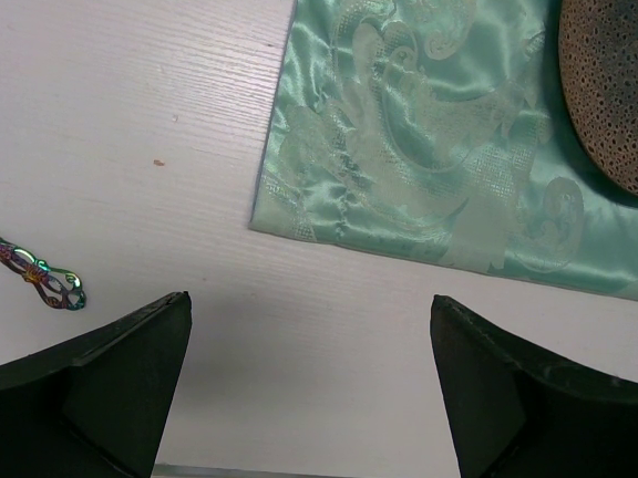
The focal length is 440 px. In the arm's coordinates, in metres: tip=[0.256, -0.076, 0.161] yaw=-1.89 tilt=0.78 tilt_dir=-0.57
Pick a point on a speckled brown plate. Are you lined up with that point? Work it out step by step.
Speckled brown plate: at (621, 34)
Going straight down, the gripper lands at: (263, 251)
Gap right in the image ≈ 0.258 m
Gap up in the image ≈ 0.153 m
Image right, in the arm's axes = (cos(yaw), sin(yaw)) = (cos(-1.89), sin(-1.89)) = (-0.314, -0.949)
Image up, in the arm's axes = (-sin(yaw), cos(yaw)) = (0.949, -0.314)
Move = gap right × image right + gap up × image up = 0.258 × (-0.314, -0.949) + 0.153 × (0.949, -0.314) = (0.064, -0.293) m
Goal = tip + move = (0.256, -0.076) + (0.064, -0.293) = (0.320, -0.369) m
Length of the move = √(0.064² + (-0.293)²) = 0.300 m
Lined up (within 0.02 m)? 0.300 ≥ 0.02, so no
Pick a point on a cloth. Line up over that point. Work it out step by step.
Cloth: at (424, 145)
Going straight down, the gripper lands at: (263, 251)
Gap right in the image ≈ 0.110 m
Gap up in the image ≈ 0.071 m
Image right, in the arm's axes = (cos(yaw), sin(yaw)) = (cos(-1.89), sin(-1.89)) = (-0.314, -0.949)
Image up, in the arm's axes = (-sin(yaw), cos(yaw)) = (0.949, -0.314)
Move = gap right × image right + gap up × image up = 0.110 × (-0.314, -0.949) + 0.071 × (0.949, -0.314) = (0.033, -0.127) m
Goal = tip + move = (0.256, -0.076) + (0.033, -0.127) = (0.289, -0.203) m
Length of the move = √(0.033² + (-0.127)²) = 0.131 m
Lined up already (within 0.02 m)? 0.131 ≥ 0.02, so no
